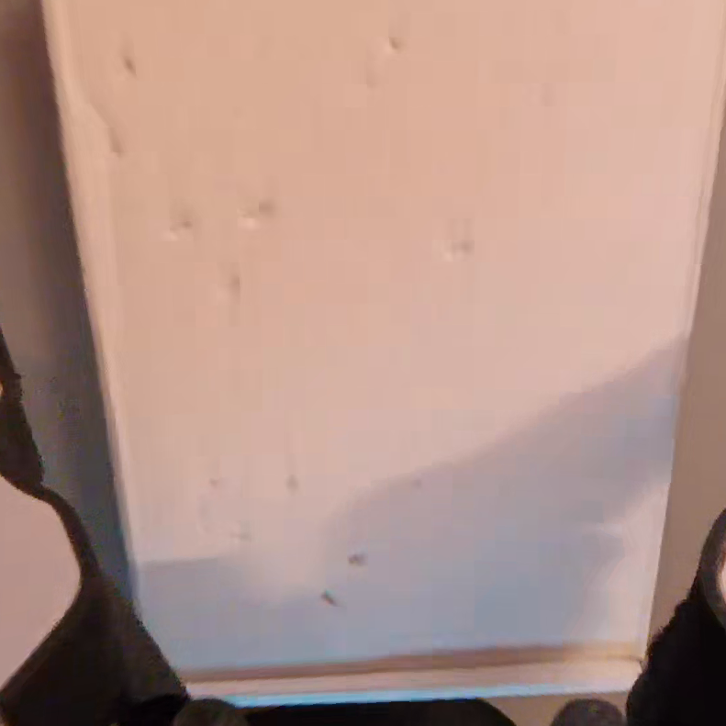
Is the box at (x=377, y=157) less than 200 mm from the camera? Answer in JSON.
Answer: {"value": true}
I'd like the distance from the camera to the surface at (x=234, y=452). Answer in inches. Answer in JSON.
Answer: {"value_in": 5.4}
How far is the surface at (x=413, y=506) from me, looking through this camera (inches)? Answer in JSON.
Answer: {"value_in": 5.5}
